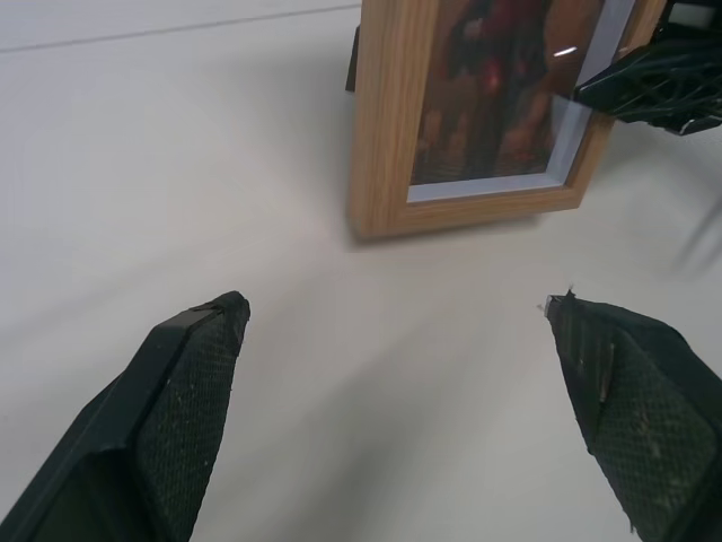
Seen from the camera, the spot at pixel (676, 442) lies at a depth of 6 cm.
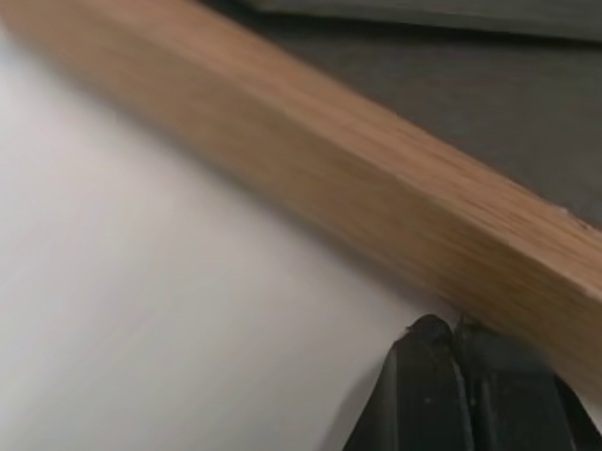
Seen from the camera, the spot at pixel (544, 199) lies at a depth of 9 cm.
